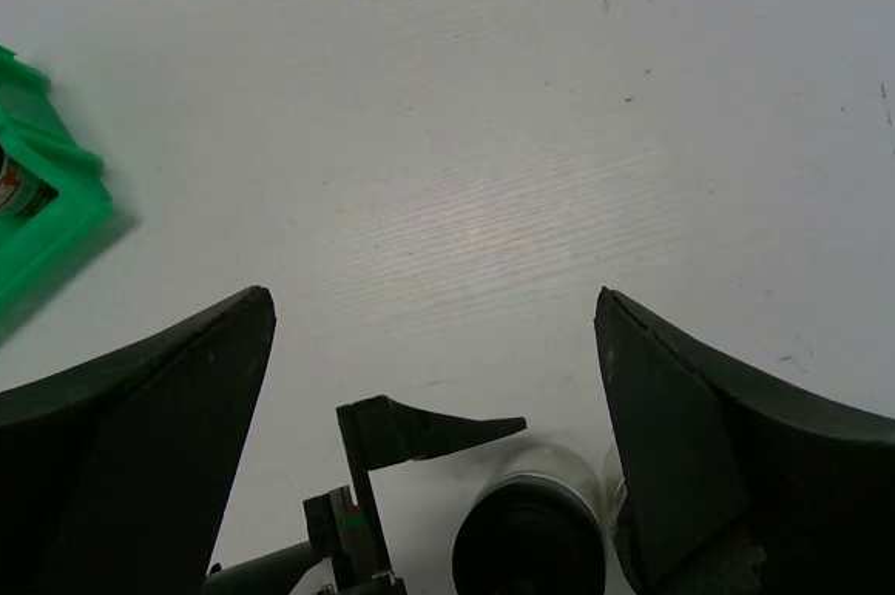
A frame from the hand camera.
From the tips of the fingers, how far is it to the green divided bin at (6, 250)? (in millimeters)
380 millimeters
